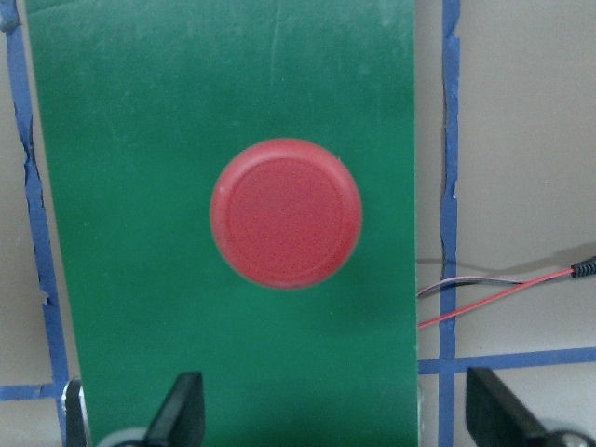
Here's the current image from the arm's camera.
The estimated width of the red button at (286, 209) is 58 mm.
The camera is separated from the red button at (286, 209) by 159 mm.
